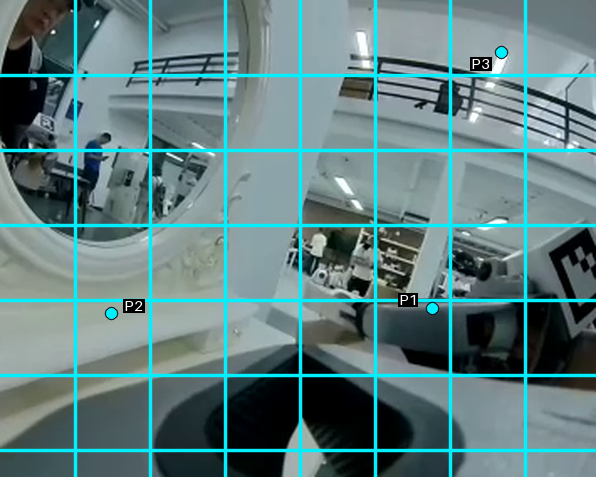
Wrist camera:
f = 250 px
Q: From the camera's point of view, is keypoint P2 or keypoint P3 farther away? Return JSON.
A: {"answer": "keypoint P3"}
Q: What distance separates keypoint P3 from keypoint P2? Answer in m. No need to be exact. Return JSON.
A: {"answer_m": 5.69}
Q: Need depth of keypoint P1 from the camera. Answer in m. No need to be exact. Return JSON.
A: {"answer_m": 0.15}
